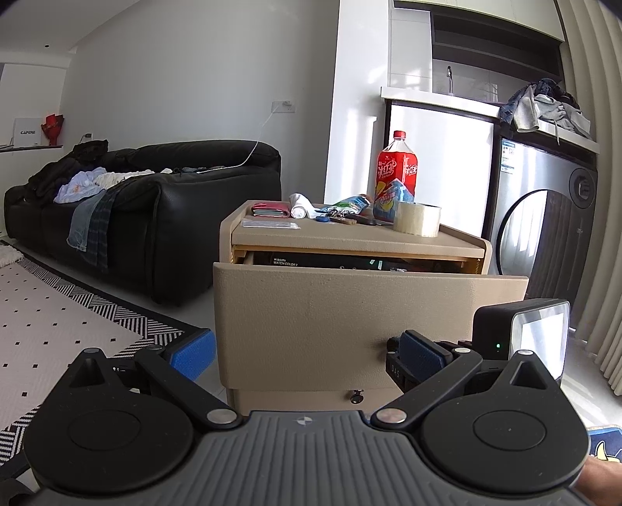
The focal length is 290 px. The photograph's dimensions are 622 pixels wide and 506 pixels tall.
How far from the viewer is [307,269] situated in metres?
0.291

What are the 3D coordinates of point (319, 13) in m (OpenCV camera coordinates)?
(0.088, -1.742, 1.495)

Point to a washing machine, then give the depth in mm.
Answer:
(544, 233), 939 mm

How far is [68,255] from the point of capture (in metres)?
1.125

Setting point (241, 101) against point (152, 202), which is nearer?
point (152, 202)

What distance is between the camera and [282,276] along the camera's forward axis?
11.12 inches

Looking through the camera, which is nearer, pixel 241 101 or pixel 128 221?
pixel 128 221

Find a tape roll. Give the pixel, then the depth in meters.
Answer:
[417, 218], 0.481 meters

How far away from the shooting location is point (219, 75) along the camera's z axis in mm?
1829

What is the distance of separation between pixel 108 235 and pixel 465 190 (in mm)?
1479

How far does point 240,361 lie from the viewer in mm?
303

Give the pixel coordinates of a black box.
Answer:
(334, 262)

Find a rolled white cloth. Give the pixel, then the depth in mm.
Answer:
(301, 205), 559 mm

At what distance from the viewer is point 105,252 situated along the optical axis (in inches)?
38.79

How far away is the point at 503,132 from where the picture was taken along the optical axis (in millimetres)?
900

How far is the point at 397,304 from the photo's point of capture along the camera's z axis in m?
0.302

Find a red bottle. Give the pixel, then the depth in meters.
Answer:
[397,175], 0.599 meters

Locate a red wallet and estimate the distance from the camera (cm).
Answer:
[271, 210], 55.1 cm

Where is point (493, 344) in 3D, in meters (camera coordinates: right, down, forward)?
(0.105, 0.047, 0.135)

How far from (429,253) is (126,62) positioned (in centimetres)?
330.9

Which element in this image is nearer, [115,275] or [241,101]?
[115,275]

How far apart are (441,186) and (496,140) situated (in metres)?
0.326

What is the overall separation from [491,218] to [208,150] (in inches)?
63.07
